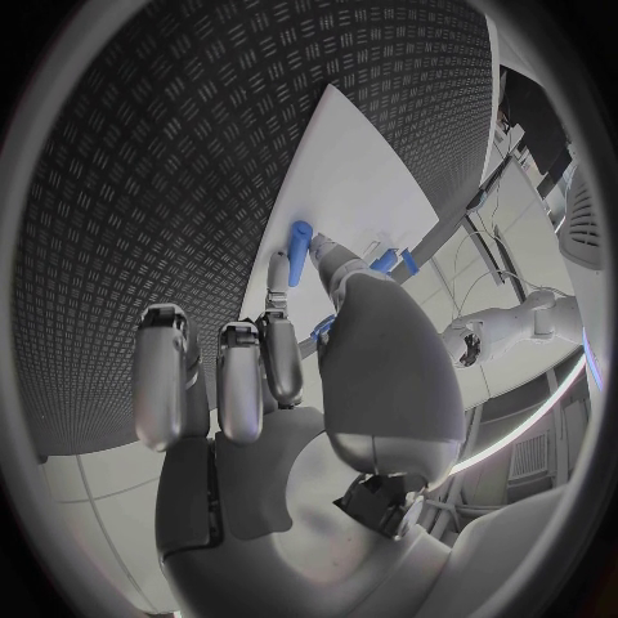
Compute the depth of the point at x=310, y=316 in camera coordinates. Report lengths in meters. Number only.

0.297

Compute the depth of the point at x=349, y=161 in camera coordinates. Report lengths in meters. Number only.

0.089

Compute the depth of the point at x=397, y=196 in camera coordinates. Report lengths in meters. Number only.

0.144

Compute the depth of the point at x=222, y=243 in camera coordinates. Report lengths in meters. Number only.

0.094

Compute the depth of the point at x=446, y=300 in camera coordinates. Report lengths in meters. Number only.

1.247

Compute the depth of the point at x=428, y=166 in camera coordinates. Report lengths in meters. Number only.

0.132

